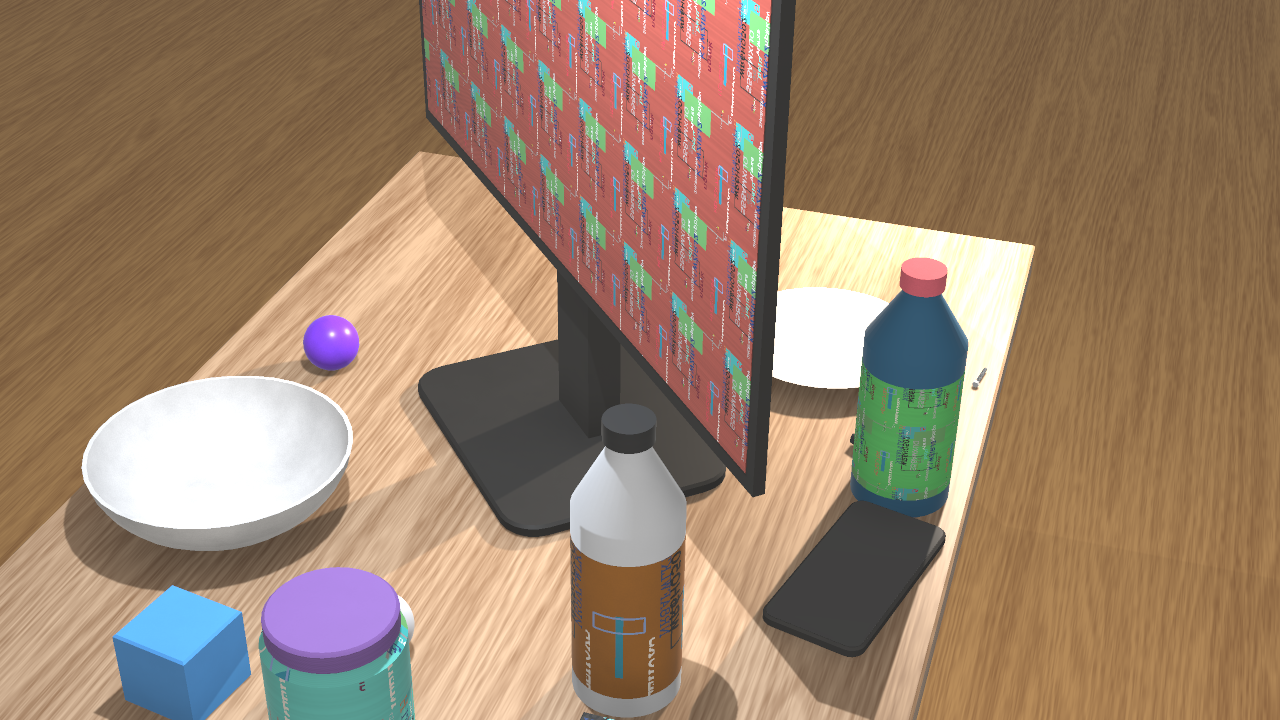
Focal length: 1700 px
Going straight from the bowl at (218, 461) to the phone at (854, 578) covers 45.7 cm.
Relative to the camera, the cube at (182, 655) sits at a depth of 96.8 cm.
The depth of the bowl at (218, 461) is 120.8 cm.
